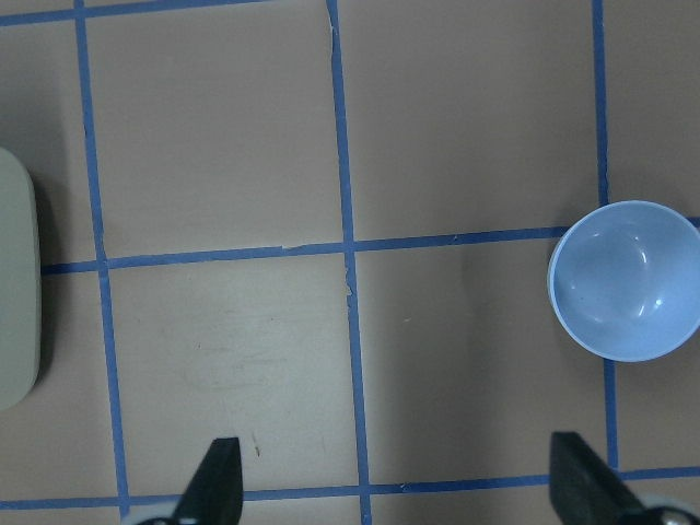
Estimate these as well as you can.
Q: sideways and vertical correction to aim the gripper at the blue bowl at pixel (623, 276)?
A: Right by 0.236 m and up by 0.012 m
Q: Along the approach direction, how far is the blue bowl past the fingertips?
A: 0.314 m
